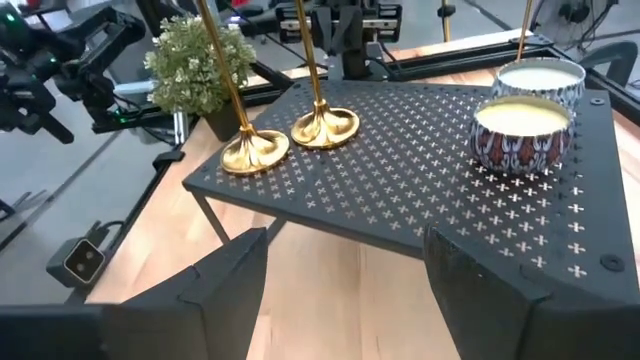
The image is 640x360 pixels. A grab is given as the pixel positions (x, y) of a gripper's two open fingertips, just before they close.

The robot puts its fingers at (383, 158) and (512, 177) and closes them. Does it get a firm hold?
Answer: No

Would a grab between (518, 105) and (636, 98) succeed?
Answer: No

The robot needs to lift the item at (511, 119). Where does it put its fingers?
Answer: [[469, 124], [592, 159]]

